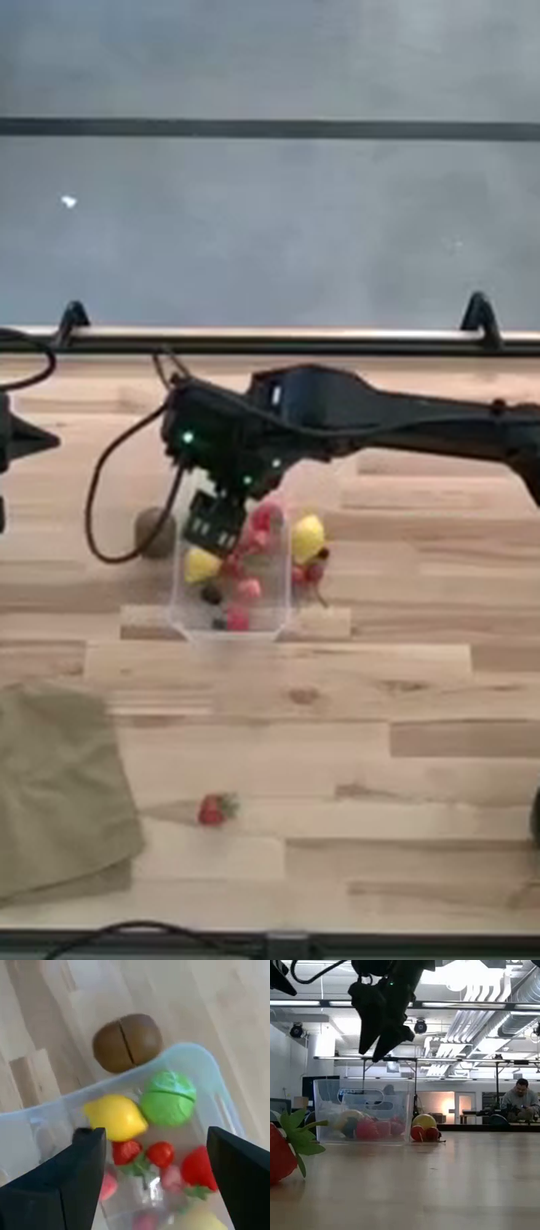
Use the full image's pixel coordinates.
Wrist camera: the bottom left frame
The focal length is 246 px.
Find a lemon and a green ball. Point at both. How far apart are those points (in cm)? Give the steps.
Lemon: pixel (115, 1117), depth ≈ 21.5 cm
Green ball: pixel (169, 1098), depth ≈ 21.1 cm
Offset across the image ≈ 4.9 cm
Depth offset = 21.5 - 21.1 = 0.4 cm
Straight-line distance = √(offset across the image² + depth offset²) = √(4.9² + 0.4²) = 4.9 cm
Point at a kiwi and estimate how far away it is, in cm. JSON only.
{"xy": [126, 1041], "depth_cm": 21.7}
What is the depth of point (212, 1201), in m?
0.242
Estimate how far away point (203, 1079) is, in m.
0.250
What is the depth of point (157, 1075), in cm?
22.0
